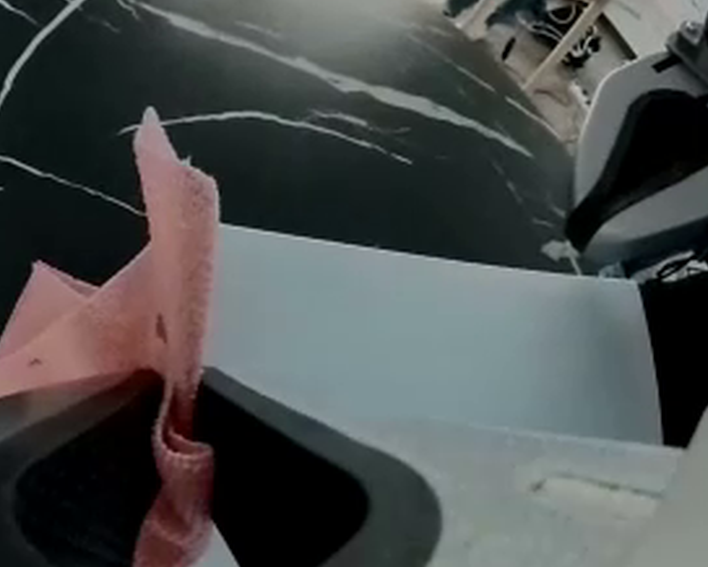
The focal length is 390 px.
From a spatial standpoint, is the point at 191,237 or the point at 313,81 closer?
the point at 191,237

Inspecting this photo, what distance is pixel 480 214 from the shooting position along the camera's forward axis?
1.031 ft

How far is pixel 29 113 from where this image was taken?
0.149 m

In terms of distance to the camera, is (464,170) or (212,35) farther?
(464,170)

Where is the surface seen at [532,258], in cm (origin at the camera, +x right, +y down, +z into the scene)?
(14.1, -1.5, 33.4)

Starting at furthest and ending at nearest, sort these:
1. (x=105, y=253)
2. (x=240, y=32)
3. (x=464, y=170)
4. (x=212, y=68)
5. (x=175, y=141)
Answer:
(x=464, y=170), (x=240, y=32), (x=212, y=68), (x=175, y=141), (x=105, y=253)

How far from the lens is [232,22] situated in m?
0.246

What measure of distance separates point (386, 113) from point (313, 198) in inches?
4.39

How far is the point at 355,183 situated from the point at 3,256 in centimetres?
21.0

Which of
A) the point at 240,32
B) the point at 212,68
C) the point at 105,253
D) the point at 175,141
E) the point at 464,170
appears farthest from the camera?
the point at 464,170

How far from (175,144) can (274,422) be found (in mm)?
174

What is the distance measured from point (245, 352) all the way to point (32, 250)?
11.6 cm

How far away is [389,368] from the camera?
15.8cm

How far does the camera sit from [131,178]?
0.176m

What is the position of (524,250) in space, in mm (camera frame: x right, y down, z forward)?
(134, -21, 331)

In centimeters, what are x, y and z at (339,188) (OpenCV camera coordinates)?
(-0.7, -5.8, 24.8)

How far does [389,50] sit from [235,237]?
0.281 meters

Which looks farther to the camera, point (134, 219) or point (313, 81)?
point (313, 81)

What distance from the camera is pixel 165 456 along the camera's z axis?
0.094 m

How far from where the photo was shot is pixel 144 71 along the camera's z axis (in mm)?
195

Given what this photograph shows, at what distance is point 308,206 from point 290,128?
0.057 meters

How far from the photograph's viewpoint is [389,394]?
6.12 inches

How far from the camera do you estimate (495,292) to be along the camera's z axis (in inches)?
7.98
